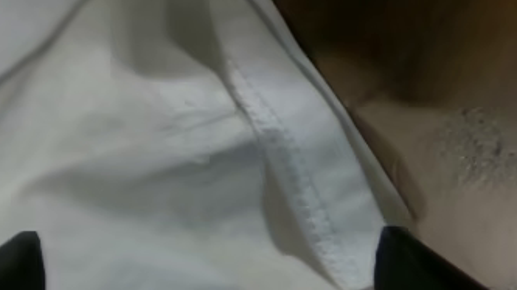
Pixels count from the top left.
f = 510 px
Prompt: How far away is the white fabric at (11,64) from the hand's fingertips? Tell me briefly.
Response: Distance from the claw tips to the white fabric at (11,64) is estimated at 99 mm.

